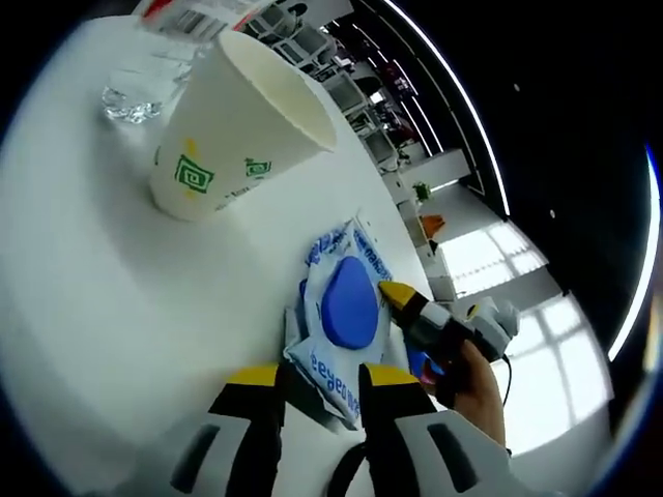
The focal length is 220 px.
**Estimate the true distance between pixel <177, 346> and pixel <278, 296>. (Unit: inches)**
approx. 4.1 in

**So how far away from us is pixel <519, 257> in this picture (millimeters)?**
approx. 2686 mm

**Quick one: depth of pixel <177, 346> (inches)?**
approx. 4.0 in

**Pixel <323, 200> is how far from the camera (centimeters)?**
approx. 34.0 cm

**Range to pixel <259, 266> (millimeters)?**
approx. 186 mm

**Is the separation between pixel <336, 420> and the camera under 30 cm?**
yes

